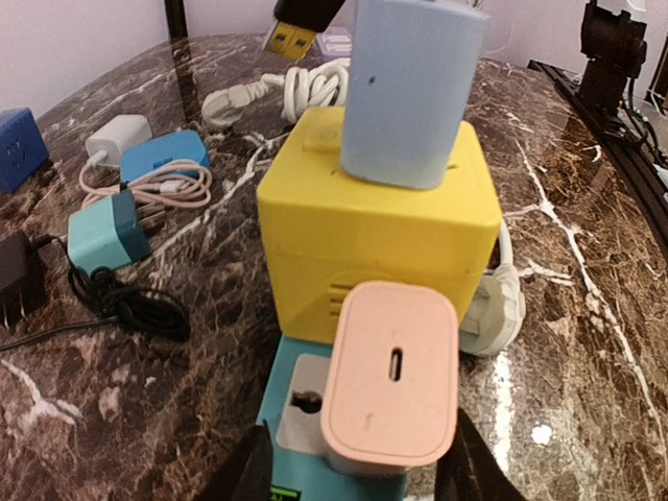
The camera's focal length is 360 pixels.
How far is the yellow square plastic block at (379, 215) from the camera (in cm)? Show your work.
Actual size ≈ 6.0 cm
Edges: (262, 237), (496, 195)
Apparent size = √((496 - 262)² + (237 - 195)²) = 238 px
Distance from the camera = focal length · actual size / apparent size = 360 · 6.0 / 238 = 9.1 cm
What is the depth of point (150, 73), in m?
0.43
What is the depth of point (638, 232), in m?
0.21
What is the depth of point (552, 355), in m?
0.15
